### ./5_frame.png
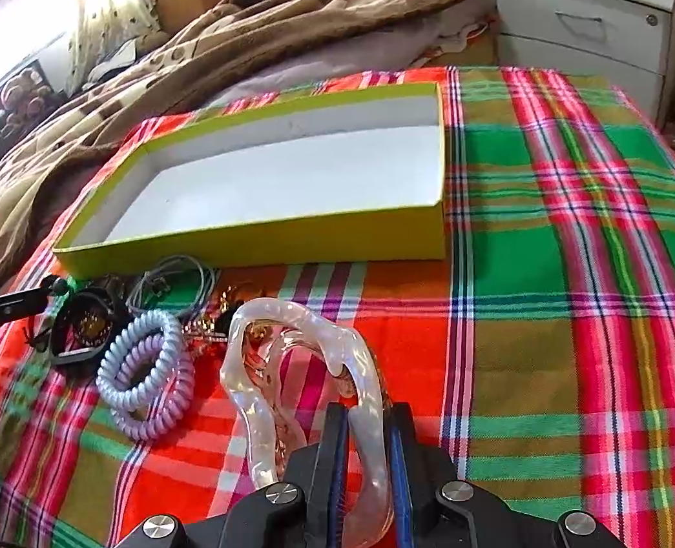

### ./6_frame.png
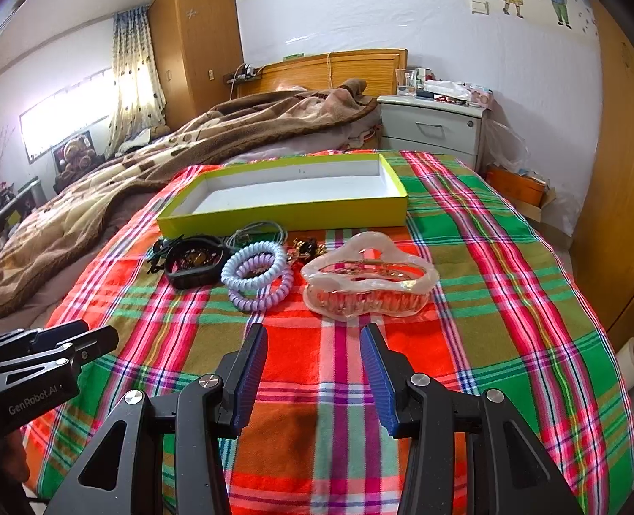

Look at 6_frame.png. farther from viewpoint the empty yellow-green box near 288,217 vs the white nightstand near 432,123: white nightstand
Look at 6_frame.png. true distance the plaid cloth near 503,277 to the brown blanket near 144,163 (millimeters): 1086
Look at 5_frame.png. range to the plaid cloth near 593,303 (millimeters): 149
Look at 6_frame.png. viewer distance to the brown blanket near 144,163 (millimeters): 787
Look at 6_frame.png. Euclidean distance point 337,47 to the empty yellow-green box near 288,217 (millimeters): 1628
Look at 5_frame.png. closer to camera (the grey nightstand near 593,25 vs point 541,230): point 541,230
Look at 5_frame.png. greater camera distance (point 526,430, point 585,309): point 585,309
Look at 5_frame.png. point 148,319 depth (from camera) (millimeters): 184
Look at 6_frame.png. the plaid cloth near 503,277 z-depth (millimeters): 187
